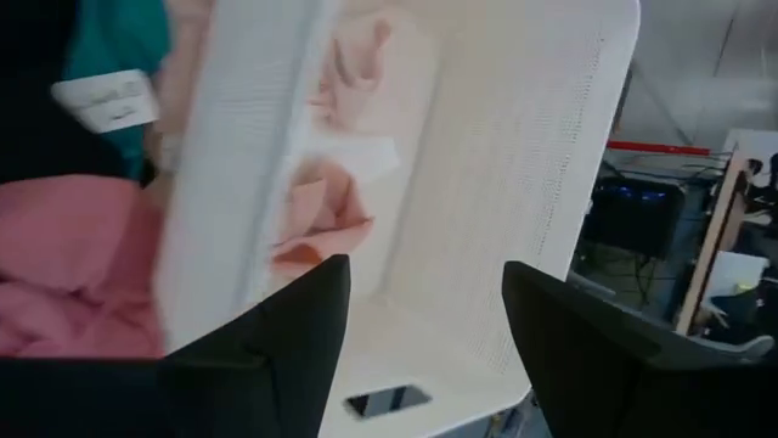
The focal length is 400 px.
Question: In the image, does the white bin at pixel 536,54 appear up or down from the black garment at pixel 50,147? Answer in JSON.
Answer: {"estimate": "up"}

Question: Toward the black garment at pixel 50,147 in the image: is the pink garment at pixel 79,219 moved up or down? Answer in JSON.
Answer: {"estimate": "up"}

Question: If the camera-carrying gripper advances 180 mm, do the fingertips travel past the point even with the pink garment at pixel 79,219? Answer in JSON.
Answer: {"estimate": true}

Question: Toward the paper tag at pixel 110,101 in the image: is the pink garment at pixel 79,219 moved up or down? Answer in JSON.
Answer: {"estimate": "up"}

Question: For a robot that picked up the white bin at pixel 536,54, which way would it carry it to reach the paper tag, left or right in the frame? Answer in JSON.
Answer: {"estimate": "left"}

